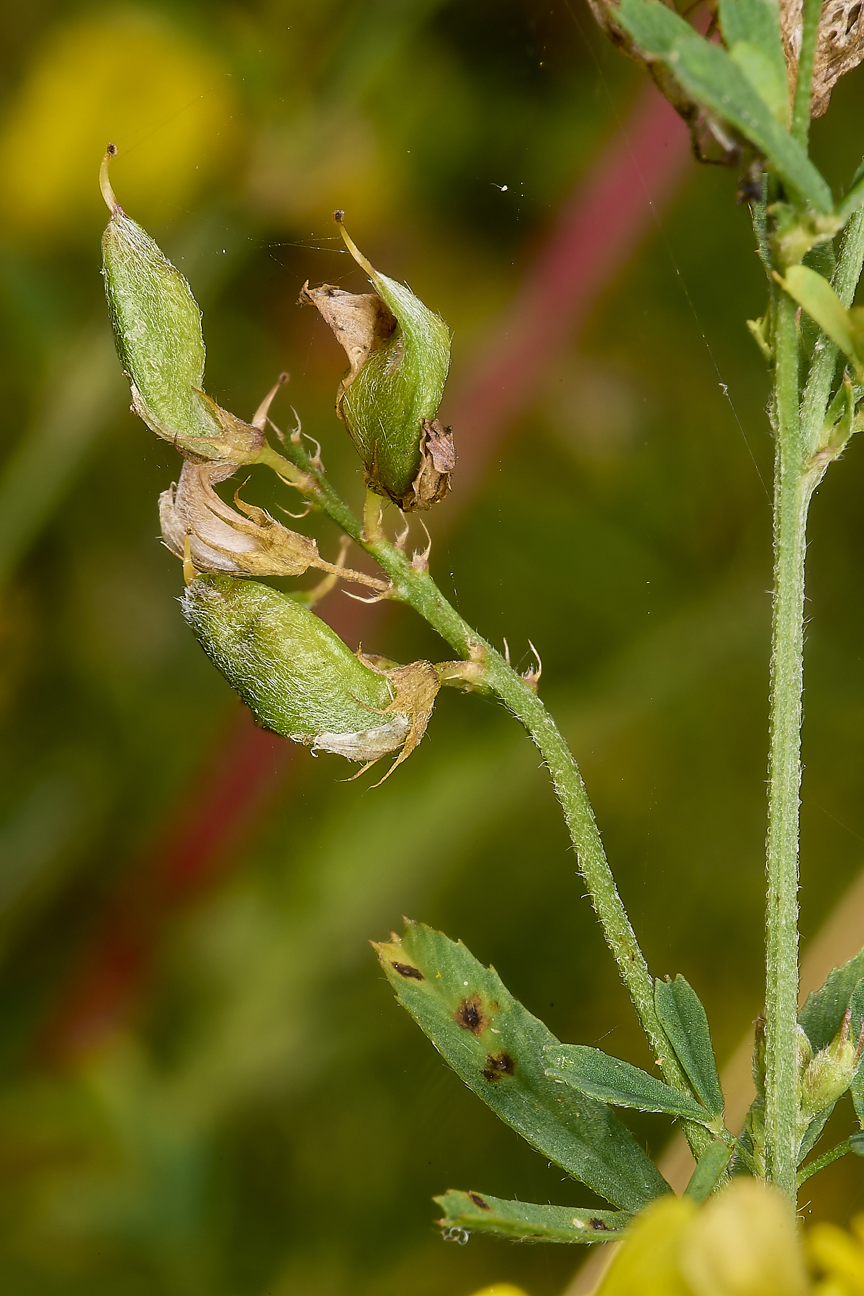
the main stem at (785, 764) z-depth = 4 cm
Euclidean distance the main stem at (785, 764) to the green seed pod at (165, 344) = 2 cm
